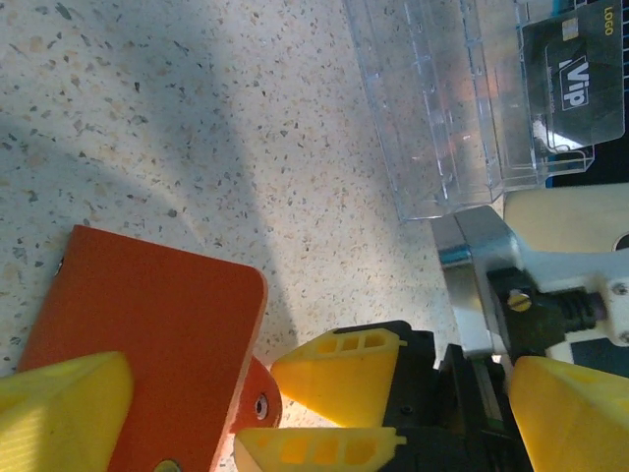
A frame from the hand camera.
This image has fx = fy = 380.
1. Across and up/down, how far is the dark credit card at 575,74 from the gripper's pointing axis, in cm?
It's 15.9 centimetres to the right and 5.5 centimetres up in the gripper's frame.
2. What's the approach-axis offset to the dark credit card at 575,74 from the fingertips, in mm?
It's 194 millimetres.
